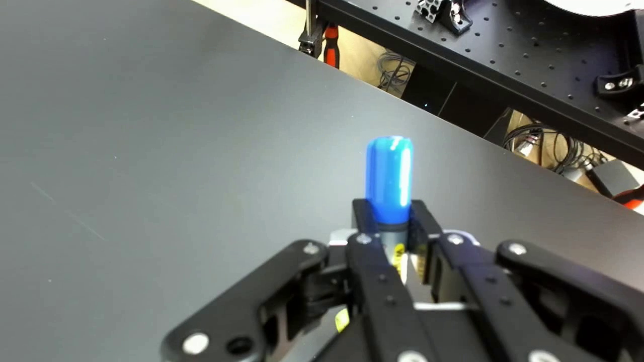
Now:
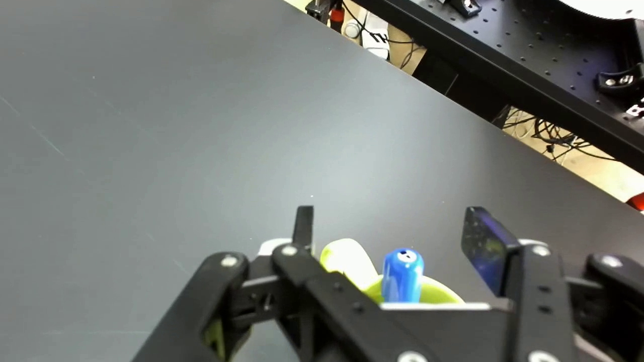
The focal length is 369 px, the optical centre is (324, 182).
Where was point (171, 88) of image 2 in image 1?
[185, 155]
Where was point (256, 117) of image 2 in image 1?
[264, 173]
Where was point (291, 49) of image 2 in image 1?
[289, 93]
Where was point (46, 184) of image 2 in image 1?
[95, 267]
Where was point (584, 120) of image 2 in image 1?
[584, 127]
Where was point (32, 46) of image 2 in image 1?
[59, 132]
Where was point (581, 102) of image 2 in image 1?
[579, 111]
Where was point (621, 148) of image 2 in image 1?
[623, 149]
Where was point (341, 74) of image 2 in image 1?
[339, 112]
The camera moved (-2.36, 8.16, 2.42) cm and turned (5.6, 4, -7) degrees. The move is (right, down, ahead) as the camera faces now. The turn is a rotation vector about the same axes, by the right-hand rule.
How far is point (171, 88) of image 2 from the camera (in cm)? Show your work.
Match in image 1: (185, 155)
Lens distortion: small
Corrected for the turn = (185, 155) rotated by (-5.6, -4, 7) degrees = (158, 172)
Shift in y = 172 - 88 = 84 px
Pixels from centre = 172 - 182 = -10 px
Depth = (focal length * move down - pixels from centre * move ahead) / shift = (369 * 8.16 - (-10) * 2.42) / 84 = (3011.04 - (-24.2)) / 84 = 3035.24 / 84 = 36.1 cm
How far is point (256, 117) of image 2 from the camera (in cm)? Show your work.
Match in image 1: (264, 173)
Lens distortion: small
Corrected for the turn = (264, 173) rotated by (-5.6, -4, 7) degrees = (237, 200)
Shift in y = 200 - 117 = 83 px
Pixels from centre = 200 - 182 = 18 px
Depth = (focal length * move down - pixels from centre * move ahead) / shift = (369 * 8.16 - 18 * 2.42) / 83 = (3011.04 - 43.56) / 83 = 2967.48 / 83 = 35.8 cm
